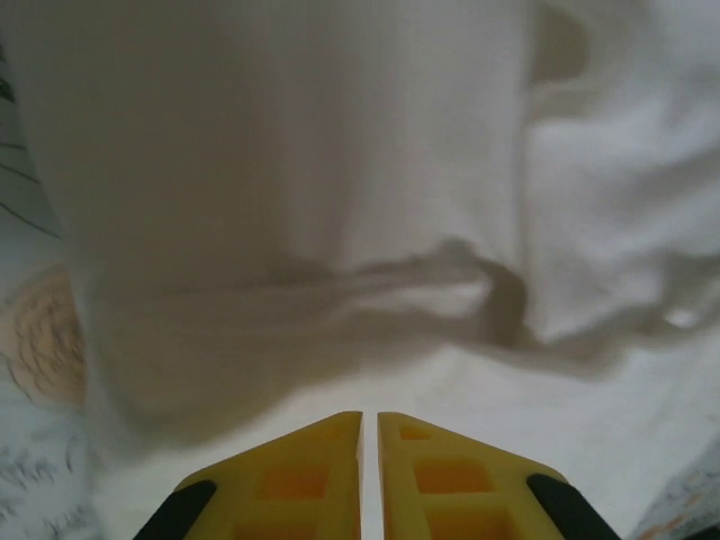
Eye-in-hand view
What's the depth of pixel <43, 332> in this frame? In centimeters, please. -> 8.6 cm
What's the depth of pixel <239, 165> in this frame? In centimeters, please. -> 8.2 cm
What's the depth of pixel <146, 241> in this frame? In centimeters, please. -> 8.4 cm
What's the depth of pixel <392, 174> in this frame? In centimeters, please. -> 9.4 cm
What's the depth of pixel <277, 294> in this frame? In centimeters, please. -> 9.7 cm
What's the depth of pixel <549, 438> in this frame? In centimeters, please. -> 18.0 cm
